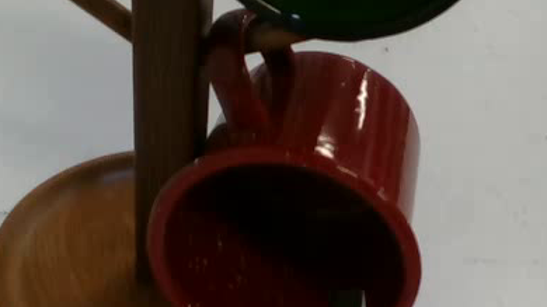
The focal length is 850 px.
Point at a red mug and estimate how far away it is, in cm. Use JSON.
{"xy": [291, 215], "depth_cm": 39.4}
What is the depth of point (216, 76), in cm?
29.3
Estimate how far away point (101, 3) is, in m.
0.300
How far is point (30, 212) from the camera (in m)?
0.395
